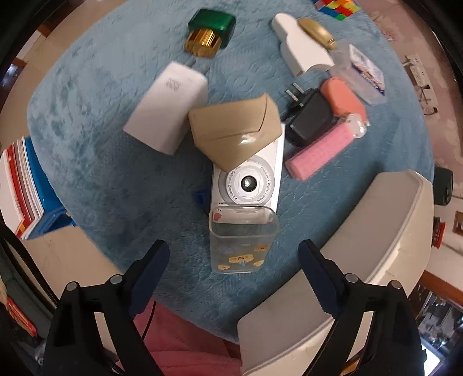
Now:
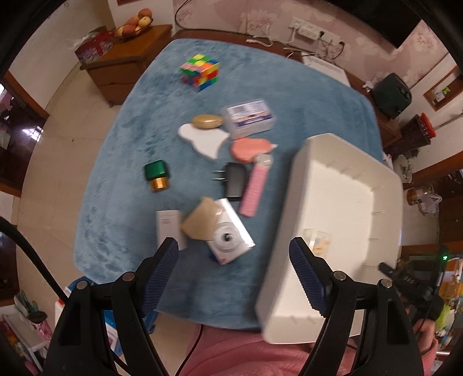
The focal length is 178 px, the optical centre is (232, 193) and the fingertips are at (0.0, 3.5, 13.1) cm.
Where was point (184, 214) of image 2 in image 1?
[207, 102]
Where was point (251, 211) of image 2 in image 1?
[308, 172]
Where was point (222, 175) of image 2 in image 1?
[298, 97]
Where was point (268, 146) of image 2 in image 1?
[364, 118]
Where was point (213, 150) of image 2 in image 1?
[306, 62]
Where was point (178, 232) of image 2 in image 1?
[179, 116]
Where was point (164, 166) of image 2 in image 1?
[230, 24]
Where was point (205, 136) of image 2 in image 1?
[305, 43]
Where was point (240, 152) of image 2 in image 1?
[335, 94]
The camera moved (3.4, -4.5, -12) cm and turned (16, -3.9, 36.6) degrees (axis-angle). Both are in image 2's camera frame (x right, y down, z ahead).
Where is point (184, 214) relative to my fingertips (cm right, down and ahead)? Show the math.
In image 1: (207, 102)
Lens distortion: too large to triangulate
Estimated depth ≈ 27.5 cm
Right of the camera ≈ -7.6 cm
Down from the camera ≈ 3.4 cm
Offset = (right, down, depth) − fingertips = (-7.6, 3.4, 27.5) − (0.0, 3.5, 13.1) = (-7.6, -0.1, 14.4) cm
Would the fingertips close on that exact spot? no
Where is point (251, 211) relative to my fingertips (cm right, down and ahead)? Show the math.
In image 1: (308, 172)
Lens distortion: small
Without the rotation = (308, 172) rotated by (-16, 3.9, -36.6) degrees = (307, 174)
Disparity in x = 307 − 251 = 56 px
Pixels from centre = 307 − 232 = 75 px
Depth = (focal length × move right − pixels from centre × move ahead) ÷ disparity = (178 × 3.4 − 75 × (-12)) ÷ 56 = (605.2 − (-900)) ÷ 56 = 1505.2 ÷ 56 = 26.9 cm
Right of the camera = (x − centre x) × depth ÷ focal length = (251 − 232) × 26.9 ÷ 178 = 2.9 cm
Down from the camera = (y − centre y) × depth ÷ focal length = (211 − 193) × 26.9 ÷ 178 = 2.7 cm
Offset = (right, down, depth) − fingertips = (2.9, 2.7, 26.9) − (0.0, 3.5, 13.1) = (2.9, -0.8, 13.8) cm
Would the fingertips close on that exact spot? no
